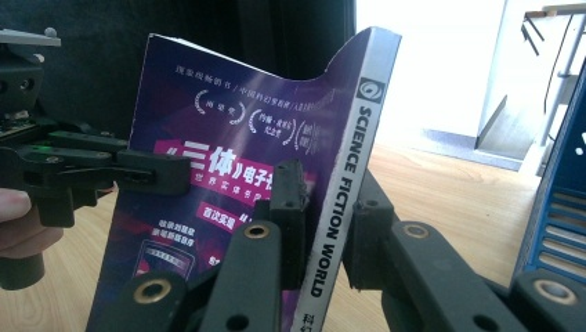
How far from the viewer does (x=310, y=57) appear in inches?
58.69

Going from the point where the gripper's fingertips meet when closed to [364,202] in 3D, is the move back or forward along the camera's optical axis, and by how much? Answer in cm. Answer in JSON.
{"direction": "back", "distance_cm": 3.8}

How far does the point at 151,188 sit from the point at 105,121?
109.6cm

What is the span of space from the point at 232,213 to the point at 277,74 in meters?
1.491

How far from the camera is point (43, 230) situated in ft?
0.627

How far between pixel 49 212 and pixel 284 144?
13.9 cm

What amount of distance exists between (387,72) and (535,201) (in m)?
0.358

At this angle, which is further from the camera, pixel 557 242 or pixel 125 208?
pixel 557 242

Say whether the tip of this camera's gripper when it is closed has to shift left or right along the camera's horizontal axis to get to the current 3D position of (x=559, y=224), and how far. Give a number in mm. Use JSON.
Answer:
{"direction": "right", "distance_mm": 271}

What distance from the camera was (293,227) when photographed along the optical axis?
7.4 cm

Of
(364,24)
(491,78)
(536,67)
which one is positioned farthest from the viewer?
(536,67)

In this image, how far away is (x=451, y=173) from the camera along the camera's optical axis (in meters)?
0.422

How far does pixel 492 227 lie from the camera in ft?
1.071

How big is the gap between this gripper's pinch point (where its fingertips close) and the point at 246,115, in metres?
0.080

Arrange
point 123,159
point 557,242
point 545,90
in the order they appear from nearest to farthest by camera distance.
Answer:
point 123,159, point 557,242, point 545,90

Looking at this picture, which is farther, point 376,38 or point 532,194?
point 532,194

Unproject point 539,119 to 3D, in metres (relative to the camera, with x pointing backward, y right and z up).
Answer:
(-1.778, 1.476, 0.274)

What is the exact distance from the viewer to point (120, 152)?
0.542 feet

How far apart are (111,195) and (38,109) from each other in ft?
2.353

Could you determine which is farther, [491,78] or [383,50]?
[491,78]

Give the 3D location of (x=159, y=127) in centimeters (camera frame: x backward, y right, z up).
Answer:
(-17.9, -7.9, 2.2)

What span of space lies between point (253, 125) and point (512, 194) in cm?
35.9

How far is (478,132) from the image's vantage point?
1.574 meters

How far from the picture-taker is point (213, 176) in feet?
0.582

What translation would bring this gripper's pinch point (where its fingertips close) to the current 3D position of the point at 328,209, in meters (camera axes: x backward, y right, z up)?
(0.037, 0.000, -0.004)

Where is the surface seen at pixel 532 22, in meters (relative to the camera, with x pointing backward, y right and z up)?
(-2.478, 1.997, 1.185)

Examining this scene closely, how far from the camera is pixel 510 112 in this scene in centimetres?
191.1
